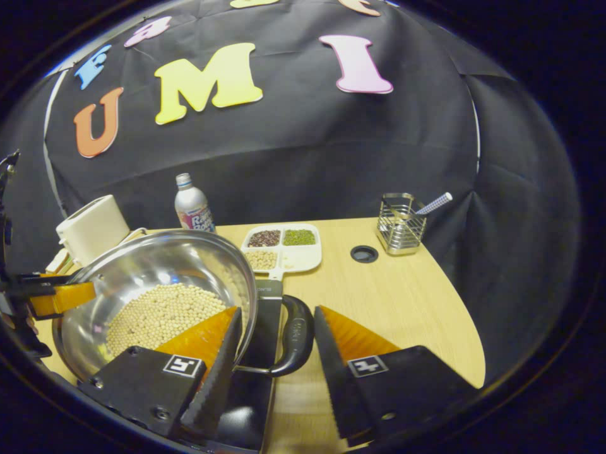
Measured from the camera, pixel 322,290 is thirty centimetres away.
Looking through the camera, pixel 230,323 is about eleven centimetres away.
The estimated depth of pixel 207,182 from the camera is fifty-seven centimetres.
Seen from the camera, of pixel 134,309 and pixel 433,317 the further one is pixel 433,317.
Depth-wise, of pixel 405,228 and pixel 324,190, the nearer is pixel 405,228.
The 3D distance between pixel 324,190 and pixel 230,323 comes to fifty-five centimetres.
